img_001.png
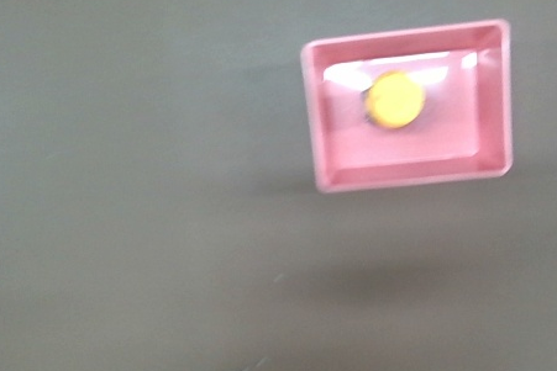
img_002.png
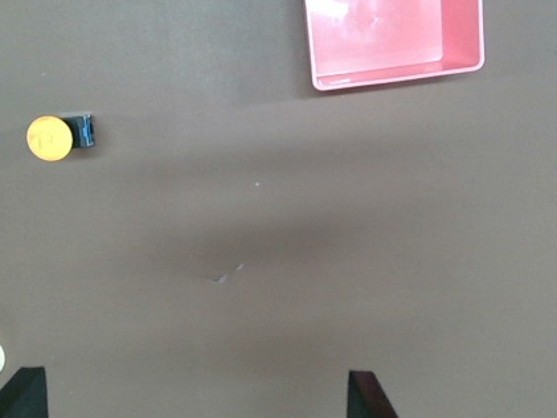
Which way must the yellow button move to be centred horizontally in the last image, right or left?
right
